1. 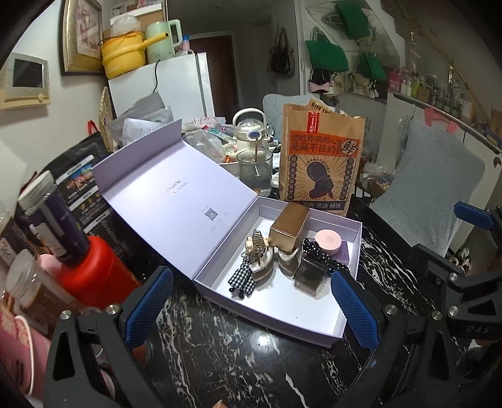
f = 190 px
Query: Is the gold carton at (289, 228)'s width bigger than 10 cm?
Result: no
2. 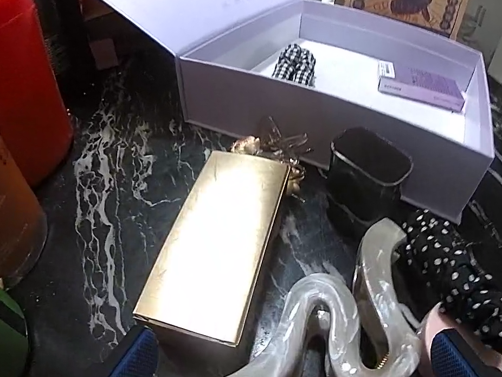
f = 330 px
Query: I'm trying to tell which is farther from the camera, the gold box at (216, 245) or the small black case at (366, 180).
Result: small black case
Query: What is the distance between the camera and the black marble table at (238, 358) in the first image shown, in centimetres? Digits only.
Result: 21.9
